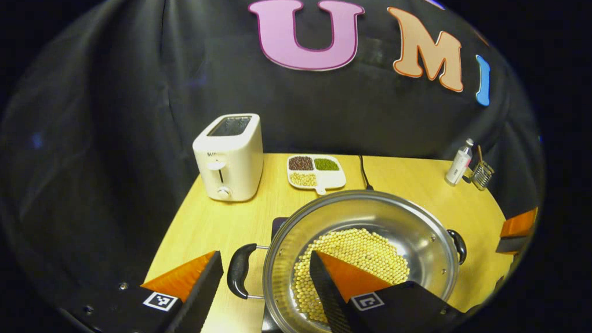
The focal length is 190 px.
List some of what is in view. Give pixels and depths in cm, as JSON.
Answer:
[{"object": "white toaster", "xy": [229, 157], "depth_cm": 34.0}, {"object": "steel pot", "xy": [419, 236], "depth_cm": 23.6}]

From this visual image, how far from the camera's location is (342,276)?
9.9 cm

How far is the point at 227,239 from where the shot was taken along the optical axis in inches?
12.62

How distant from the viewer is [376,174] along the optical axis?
1.832ft

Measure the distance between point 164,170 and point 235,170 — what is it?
1.246 ft

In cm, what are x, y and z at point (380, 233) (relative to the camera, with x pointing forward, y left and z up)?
(27.4, -14.8, -12.4)

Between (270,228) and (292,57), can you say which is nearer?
(270,228)

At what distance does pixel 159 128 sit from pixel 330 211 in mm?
586

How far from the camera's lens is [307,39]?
0.407 meters

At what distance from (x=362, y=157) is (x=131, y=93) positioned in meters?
0.786

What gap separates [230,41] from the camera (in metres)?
0.405

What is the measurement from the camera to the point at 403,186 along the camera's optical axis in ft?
1.676

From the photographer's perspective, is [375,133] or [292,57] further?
[375,133]

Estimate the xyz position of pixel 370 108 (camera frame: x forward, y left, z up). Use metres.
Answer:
(0.534, -0.241, 0.208)

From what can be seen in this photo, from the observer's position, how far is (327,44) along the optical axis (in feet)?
1.353

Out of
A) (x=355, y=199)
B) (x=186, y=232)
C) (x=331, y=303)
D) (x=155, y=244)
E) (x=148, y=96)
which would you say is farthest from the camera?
(x=155, y=244)

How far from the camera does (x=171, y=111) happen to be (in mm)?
505

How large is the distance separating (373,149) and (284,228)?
0.539m
